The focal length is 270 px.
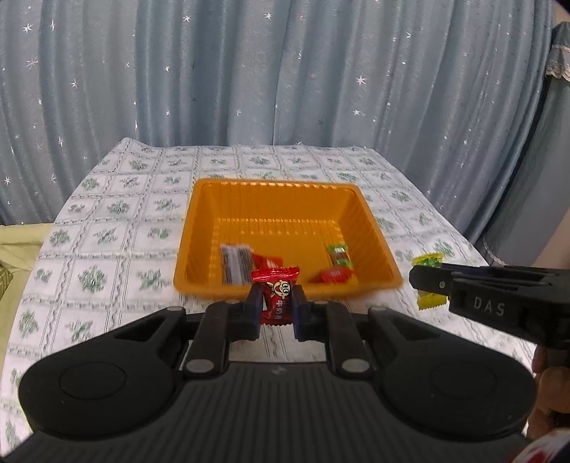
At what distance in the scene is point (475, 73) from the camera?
0.700 m

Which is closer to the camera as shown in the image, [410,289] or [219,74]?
[410,289]

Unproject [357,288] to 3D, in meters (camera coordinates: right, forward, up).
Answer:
(0.091, 0.292, -0.072)

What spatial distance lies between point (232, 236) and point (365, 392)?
381 mm

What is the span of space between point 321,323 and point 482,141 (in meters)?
1.338

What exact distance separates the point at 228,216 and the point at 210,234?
52 millimetres

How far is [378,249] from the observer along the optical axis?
0.352 metres

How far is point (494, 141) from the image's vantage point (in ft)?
2.937

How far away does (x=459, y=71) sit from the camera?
2.108 ft

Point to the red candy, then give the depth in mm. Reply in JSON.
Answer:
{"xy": [276, 289], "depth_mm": 150}

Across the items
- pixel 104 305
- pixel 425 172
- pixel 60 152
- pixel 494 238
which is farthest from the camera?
pixel 494 238

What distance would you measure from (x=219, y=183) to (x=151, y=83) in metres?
0.433

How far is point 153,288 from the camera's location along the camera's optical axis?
1.069 ft

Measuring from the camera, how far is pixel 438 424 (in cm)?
3.5

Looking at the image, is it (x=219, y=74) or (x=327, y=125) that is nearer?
(x=219, y=74)

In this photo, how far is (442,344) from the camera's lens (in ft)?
0.200

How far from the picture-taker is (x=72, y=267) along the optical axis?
31.8 centimetres

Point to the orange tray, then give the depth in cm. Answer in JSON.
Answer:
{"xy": [200, 228], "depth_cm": 36.3}

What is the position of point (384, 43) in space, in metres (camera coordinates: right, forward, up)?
(0.305, 0.588, 0.523)
